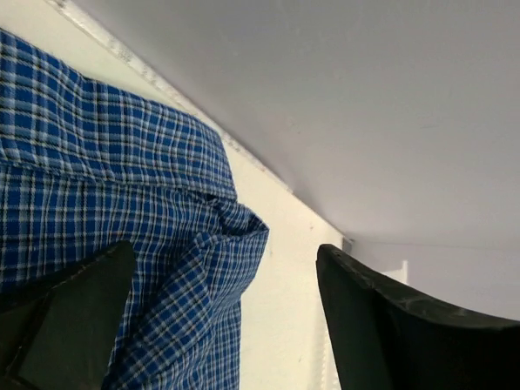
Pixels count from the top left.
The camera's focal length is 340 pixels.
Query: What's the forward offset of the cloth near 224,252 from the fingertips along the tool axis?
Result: Approx. 0.013 meters
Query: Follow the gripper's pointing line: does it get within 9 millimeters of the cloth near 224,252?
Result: No
